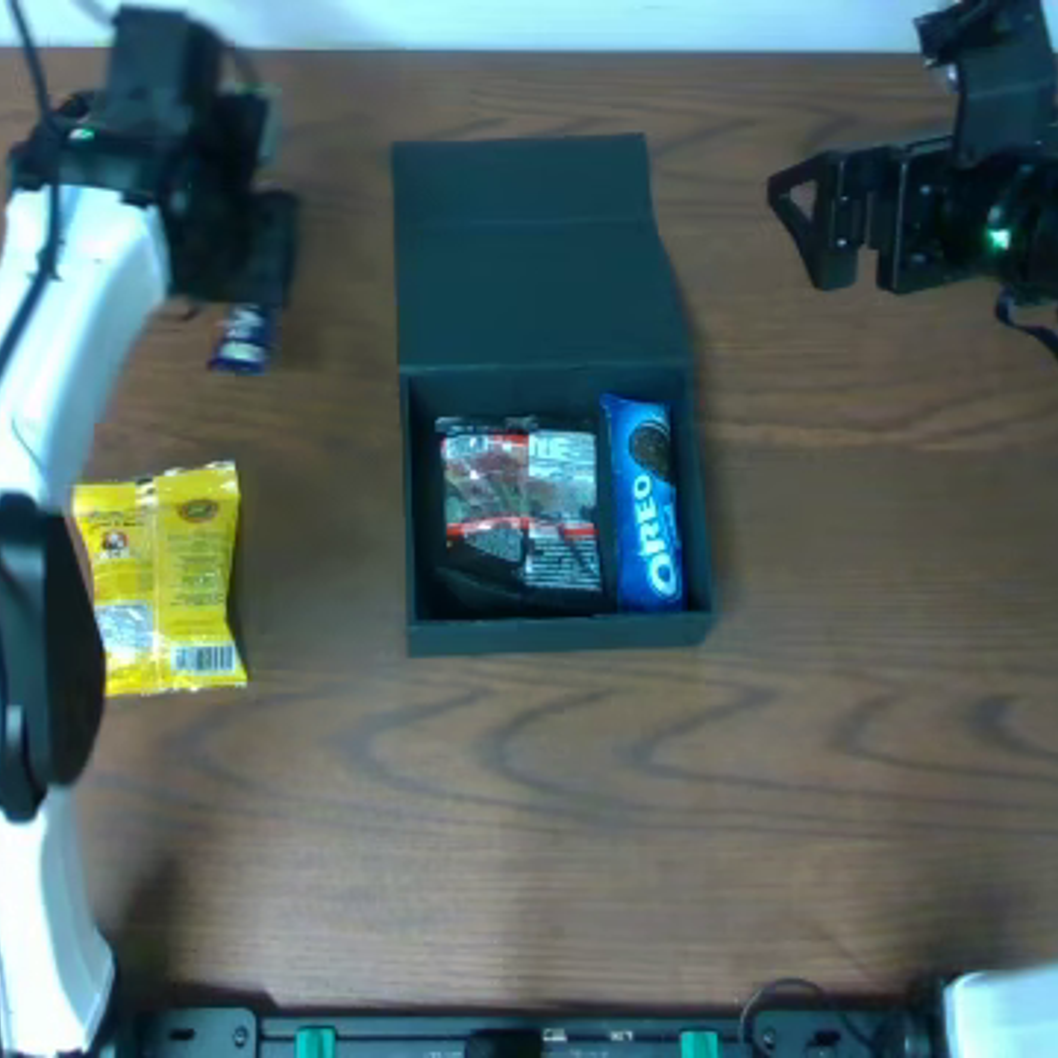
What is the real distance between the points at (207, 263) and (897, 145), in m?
0.366
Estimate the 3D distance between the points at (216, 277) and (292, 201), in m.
0.065
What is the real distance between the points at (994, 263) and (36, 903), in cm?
51.2
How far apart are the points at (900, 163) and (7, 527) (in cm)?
41.3
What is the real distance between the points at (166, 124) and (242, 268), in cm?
13.3
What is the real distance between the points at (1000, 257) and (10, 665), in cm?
44.9
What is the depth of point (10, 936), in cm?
60.3
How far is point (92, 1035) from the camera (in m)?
0.675
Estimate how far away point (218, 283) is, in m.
0.793
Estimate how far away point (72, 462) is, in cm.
55.4
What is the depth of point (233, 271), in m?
0.786
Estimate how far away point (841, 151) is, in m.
0.612
